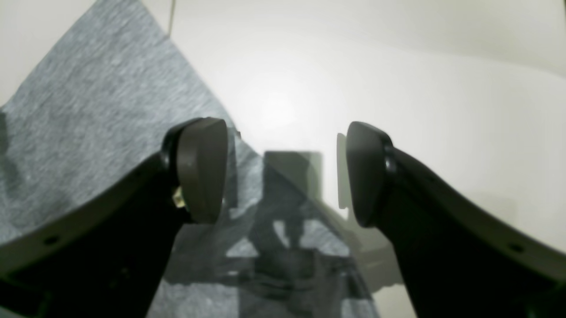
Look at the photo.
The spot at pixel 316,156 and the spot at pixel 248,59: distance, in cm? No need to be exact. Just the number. 7
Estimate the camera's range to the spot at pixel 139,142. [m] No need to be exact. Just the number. 0.14
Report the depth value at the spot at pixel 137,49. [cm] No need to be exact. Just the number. 14
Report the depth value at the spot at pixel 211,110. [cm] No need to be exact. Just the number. 14
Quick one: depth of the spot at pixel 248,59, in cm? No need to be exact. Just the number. 14
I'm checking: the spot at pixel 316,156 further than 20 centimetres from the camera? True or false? False
